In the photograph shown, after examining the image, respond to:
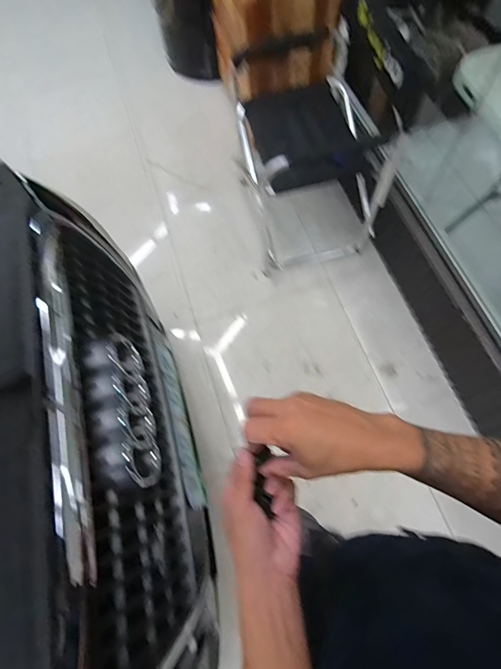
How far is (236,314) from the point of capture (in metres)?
1.560

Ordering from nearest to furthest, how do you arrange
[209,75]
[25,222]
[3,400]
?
[3,400]
[25,222]
[209,75]

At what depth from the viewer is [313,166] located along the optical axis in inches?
50.83

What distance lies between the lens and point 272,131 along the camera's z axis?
133.3 centimetres

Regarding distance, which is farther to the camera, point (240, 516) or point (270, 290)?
point (270, 290)

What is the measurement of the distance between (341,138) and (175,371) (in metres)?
1.031

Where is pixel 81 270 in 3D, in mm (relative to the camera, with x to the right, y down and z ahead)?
(-342, -129, 747)

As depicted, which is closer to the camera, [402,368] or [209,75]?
[402,368]

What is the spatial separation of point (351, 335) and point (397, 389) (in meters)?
0.265

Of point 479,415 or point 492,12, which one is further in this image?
point 492,12

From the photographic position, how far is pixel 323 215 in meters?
1.703

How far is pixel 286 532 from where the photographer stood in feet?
1.148

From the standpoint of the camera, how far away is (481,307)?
3.923 ft

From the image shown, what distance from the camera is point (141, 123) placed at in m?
2.267

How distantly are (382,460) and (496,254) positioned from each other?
1810 millimetres

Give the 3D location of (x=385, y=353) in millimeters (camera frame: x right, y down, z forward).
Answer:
(545, 77, 1483)

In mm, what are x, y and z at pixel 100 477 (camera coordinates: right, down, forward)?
(-234, 222, 573)

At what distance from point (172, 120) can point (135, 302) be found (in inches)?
73.27

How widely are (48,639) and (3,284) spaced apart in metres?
0.524

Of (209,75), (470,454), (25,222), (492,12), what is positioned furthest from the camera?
(209,75)

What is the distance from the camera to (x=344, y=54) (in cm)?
140.7

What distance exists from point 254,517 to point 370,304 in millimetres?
1337

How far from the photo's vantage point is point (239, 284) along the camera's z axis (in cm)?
159.8
